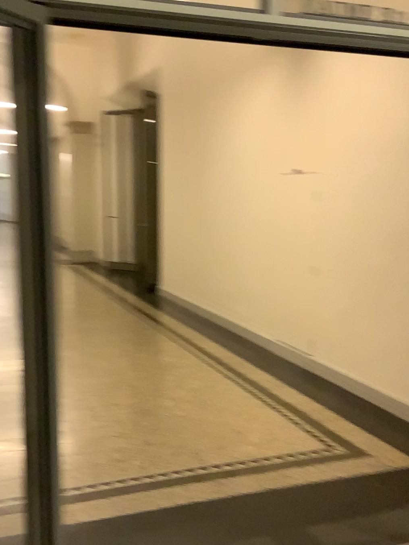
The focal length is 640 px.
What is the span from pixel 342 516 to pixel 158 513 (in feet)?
2.95

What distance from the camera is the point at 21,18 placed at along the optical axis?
1.83 metres

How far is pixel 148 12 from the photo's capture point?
6.91 ft

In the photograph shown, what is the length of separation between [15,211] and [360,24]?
1418 mm

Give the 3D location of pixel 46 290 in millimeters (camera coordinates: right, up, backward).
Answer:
(-517, -58, -2101)

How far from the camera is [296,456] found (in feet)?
12.7

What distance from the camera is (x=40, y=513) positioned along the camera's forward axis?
82.6 inches

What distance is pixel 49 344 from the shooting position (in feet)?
6.99

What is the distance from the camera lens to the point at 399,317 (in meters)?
4.62

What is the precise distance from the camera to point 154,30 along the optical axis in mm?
2130

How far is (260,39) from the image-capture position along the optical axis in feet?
7.49

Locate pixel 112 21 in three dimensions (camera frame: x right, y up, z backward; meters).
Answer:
(-0.29, 0.79, -2.04)

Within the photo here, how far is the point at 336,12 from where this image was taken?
94.8 inches

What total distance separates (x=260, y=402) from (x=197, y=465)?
126 centimetres

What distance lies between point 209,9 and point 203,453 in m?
2.61

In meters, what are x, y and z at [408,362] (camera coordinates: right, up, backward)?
(1.44, -0.64, -4.54)

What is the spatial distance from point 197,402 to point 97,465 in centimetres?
129

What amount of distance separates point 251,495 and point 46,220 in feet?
6.52
